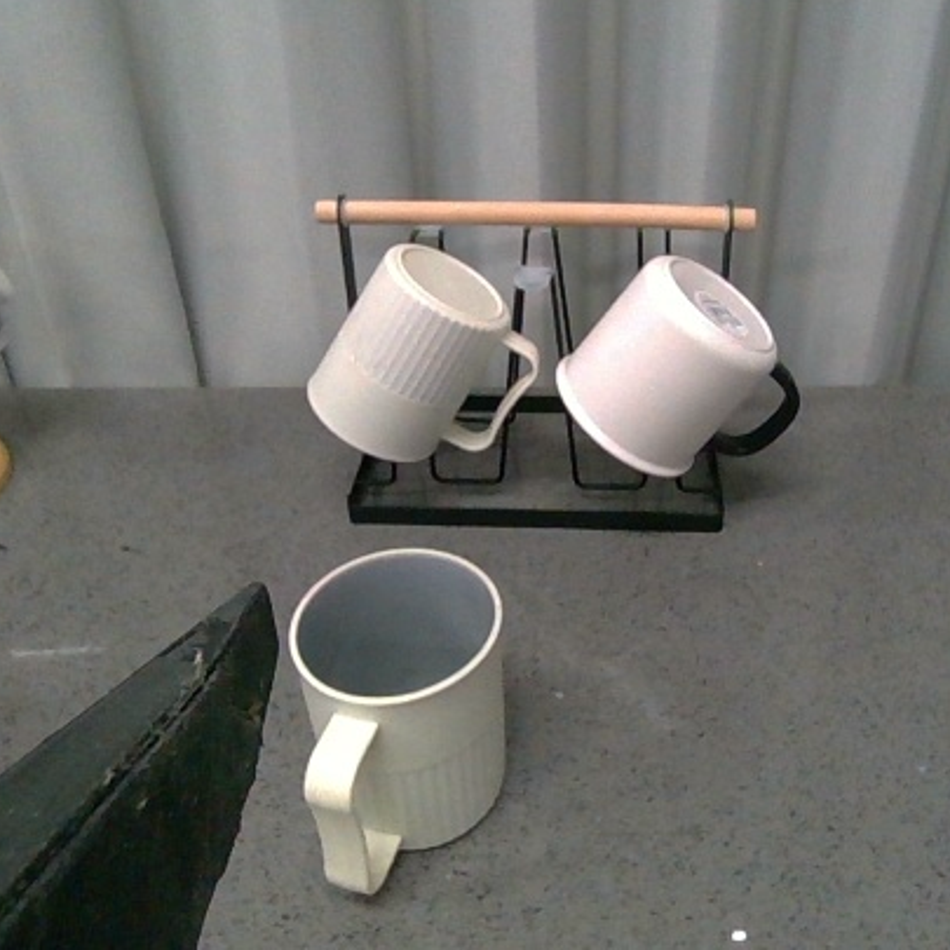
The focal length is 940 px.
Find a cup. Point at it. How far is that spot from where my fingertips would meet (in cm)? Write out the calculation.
Where the fingertips would meet: at (638, 608), depth ≈ 10.0 cm
Cup: at (397, 711), depth ≈ 32.8 cm
Ahead = object depth − fingertip depth = 32.8 − 10.0 = 22.8 cm
Right of the fingertips ≈ -6.7 cm
Down from the fingertips ≈ 8.8 cm
Straight-line distance = √(ahead² + right² + down²) = √(22.8² + (-6.7)² + 8.8²) = 25.3 cm
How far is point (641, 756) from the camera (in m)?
0.422
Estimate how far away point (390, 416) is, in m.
0.501
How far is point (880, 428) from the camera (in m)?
0.664
